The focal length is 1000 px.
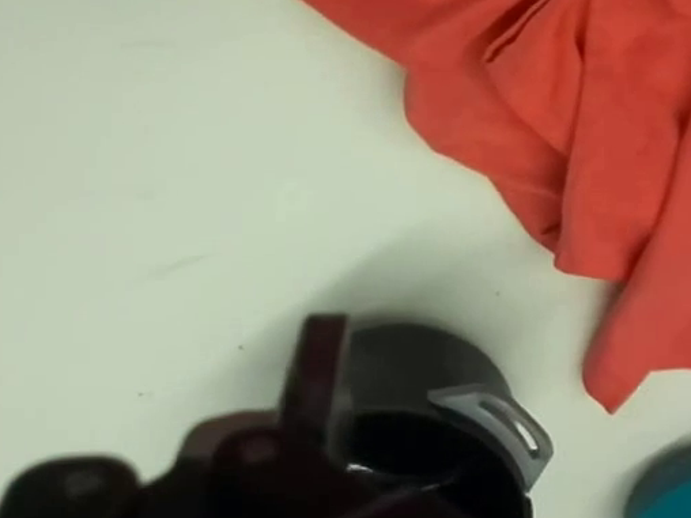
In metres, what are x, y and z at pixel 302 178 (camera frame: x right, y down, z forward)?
(-0.019, -0.037, 0.462)

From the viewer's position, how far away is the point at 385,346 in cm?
46.8

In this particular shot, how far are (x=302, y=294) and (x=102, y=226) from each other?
0.099 m

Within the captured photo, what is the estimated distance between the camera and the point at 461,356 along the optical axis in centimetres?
46.9

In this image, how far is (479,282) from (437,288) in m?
0.021

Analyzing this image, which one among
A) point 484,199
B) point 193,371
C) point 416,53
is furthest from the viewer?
point 193,371

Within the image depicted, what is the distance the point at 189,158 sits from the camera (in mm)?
461

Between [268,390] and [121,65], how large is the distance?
177 mm

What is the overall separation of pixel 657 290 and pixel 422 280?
0.111 metres

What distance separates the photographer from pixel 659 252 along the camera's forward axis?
43.4 centimetres

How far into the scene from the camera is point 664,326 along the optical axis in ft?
1.502

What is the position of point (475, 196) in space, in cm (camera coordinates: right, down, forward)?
(6.1, -2.9, 46.1)

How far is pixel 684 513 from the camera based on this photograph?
50.8cm

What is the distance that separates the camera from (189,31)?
0.437 meters

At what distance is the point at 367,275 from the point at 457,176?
0.218 ft

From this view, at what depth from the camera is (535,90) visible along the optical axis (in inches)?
16.40

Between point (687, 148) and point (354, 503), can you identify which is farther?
point (687, 148)

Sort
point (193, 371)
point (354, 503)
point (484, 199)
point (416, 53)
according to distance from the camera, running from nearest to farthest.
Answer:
1. point (354, 503)
2. point (416, 53)
3. point (484, 199)
4. point (193, 371)

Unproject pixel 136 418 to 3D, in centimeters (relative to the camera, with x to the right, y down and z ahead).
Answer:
(-10.6, 8.1, 52.5)

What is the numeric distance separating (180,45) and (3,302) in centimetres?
15.9

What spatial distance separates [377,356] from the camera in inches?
17.98

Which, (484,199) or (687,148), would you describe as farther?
(484,199)
